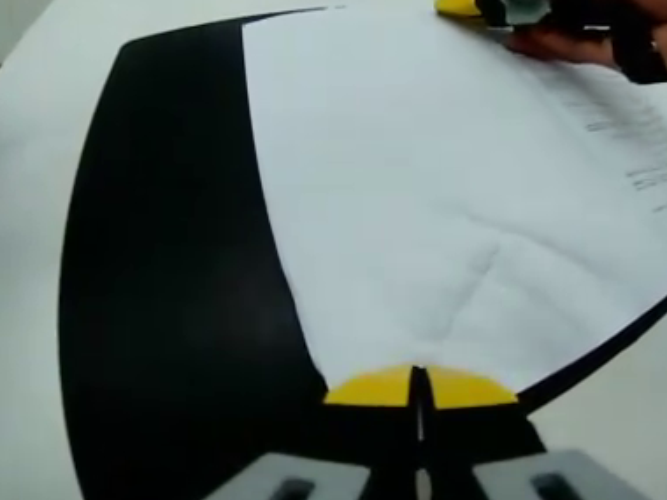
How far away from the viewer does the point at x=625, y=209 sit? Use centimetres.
approximately 15.6cm
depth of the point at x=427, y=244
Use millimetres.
approximately 150mm
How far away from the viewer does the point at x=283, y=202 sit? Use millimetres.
approximately 163mm
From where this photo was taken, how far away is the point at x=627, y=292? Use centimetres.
approximately 13.2cm
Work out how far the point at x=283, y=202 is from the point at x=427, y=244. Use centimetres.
approximately 6.5cm
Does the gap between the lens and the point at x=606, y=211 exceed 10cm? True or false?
true
